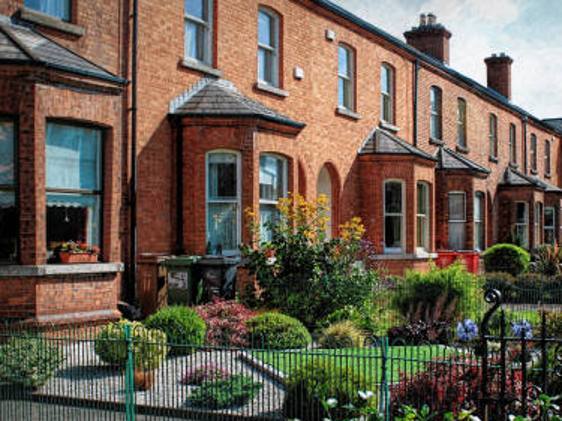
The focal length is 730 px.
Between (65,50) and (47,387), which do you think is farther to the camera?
(65,50)

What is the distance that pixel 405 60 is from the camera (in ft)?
78.9

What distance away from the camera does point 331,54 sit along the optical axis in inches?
784

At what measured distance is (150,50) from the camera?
1433 cm

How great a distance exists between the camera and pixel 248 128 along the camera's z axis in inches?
581

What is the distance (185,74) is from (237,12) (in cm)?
233

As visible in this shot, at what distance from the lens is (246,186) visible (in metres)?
14.8

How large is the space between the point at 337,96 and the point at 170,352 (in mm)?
13145

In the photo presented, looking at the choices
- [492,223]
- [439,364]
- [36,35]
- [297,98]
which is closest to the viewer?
[439,364]

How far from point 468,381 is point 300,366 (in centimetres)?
165

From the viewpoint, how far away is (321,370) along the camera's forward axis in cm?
709

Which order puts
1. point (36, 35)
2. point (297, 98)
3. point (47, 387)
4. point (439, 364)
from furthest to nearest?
point (297, 98), point (36, 35), point (47, 387), point (439, 364)

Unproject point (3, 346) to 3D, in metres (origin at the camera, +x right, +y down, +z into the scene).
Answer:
(-2.92, 1.45, 7.98)

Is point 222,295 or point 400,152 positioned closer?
point 222,295

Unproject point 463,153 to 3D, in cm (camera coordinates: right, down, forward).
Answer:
(716, -224, 2798)

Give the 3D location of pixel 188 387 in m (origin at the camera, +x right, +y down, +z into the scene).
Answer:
(-1.03, 1.97, 8.21)

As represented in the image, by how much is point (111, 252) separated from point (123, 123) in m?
2.54

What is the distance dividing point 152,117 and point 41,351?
23.2ft

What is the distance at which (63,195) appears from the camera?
12.2 metres

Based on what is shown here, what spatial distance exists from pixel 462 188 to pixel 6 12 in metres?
17.2

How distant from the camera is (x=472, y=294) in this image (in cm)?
1405

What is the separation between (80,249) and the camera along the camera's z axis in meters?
12.0
